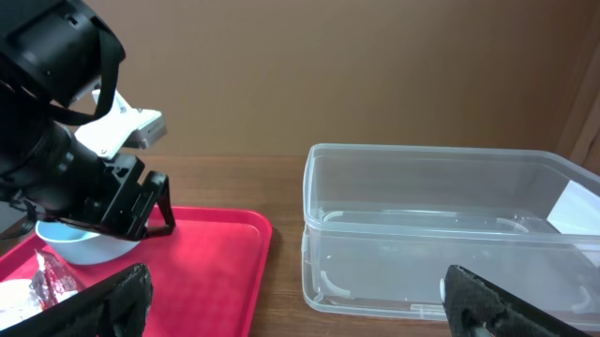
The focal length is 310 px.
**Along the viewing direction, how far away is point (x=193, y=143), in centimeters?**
62.8

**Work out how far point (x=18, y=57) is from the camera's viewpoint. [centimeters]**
17.2

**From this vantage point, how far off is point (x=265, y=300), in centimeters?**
30.9

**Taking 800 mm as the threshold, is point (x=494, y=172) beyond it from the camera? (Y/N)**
N

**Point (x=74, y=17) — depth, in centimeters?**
19.1

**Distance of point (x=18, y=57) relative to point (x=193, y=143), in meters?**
0.459

